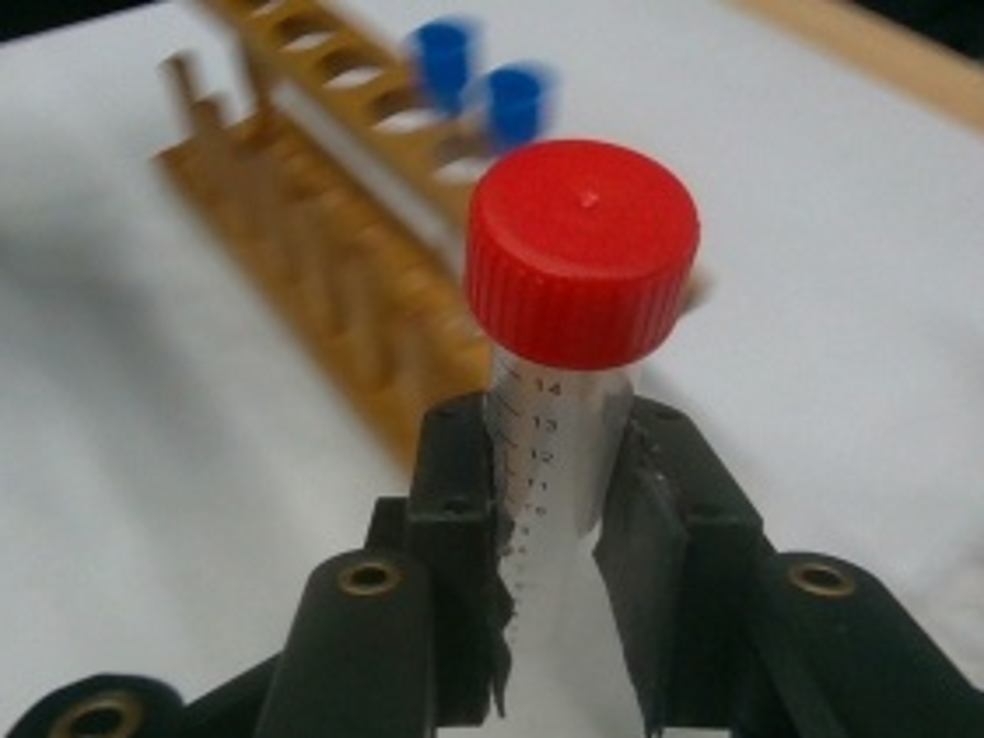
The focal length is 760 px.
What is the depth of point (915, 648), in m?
0.061
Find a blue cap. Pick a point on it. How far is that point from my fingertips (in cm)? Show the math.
Where the fingertips would meet: pixel (535, 463), depth: about 11.2 cm
Blue cap: pixel (516, 82), depth: about 17.1 cm
Forward = object depth - fingertip depth = 17.1 - 11.2 = 5.9 cm
Right of the fingertips: about 0.0 cm
Down from the fingertips: about -8.2 cm
Straight-line distance = sqrt(forward^2 + right^2 + down^2) = sqrt(5.9^2 + 0.0^2 + (-8.2)^2) = 10.1 cm
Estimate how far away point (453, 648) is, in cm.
7.6
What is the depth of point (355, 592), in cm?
6.7
